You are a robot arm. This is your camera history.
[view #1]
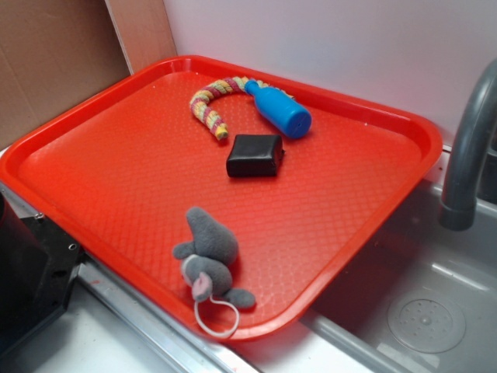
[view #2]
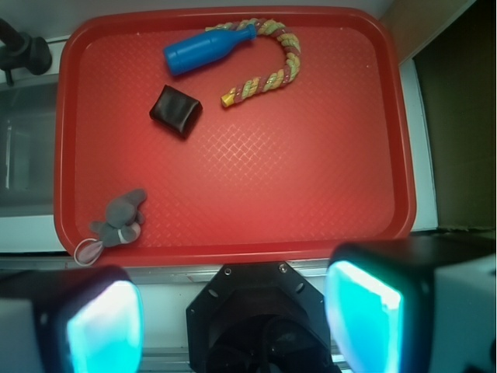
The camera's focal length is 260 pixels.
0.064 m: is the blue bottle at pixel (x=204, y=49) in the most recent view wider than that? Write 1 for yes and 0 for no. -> 0
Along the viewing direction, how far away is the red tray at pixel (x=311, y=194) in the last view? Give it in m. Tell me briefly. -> 0.298 m or so.
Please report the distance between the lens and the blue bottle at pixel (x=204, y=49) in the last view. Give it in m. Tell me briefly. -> 0.284 m.
